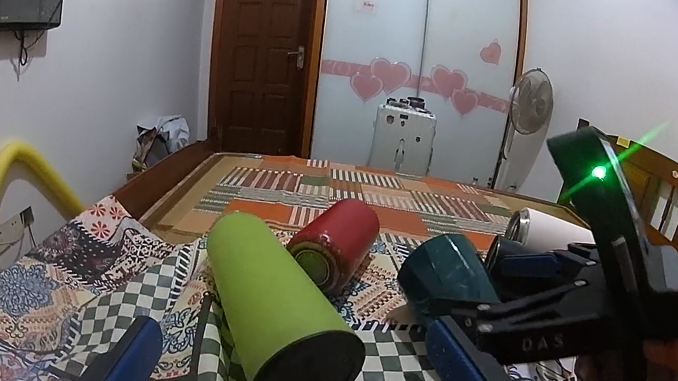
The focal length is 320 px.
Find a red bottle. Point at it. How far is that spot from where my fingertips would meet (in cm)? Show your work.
Where the fingertips would meet: at (294, 310), depth ≈ 13.1 cm
Red bottle: at (333, 246), depth ≈ 24.8 cm
Forward = object depth − fingertip depth = 24.8 − 13.1 = 11.7 cm
Right of the fingertips ≈ 3.0 cm
Down from the fingertips ≈ -2.0 cm
Total distance = √(forward² + right² + down²) = √(11.7² + 3.0² + (-2.0)²) = 12.2 cm
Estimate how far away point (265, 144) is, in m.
2.766
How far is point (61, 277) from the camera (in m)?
0.353
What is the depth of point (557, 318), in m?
0.107
